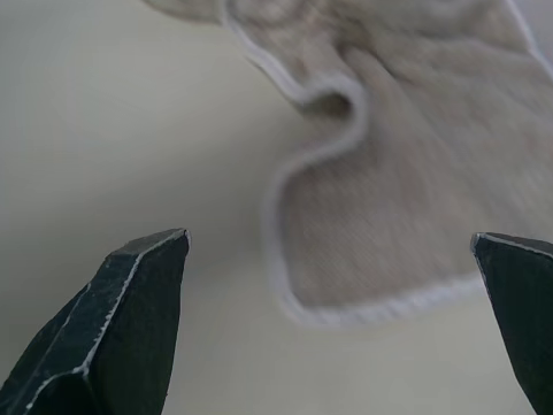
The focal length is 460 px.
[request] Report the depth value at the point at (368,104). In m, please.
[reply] About 0.256 m.
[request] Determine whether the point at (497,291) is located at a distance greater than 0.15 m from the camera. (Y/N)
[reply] N.
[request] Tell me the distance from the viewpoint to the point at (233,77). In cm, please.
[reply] About 26.0 cm.
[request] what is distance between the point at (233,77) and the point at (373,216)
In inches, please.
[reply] About 4.4 in.
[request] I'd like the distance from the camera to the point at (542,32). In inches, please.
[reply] About 11.8 in.
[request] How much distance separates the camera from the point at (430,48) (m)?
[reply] About 0.279 m.
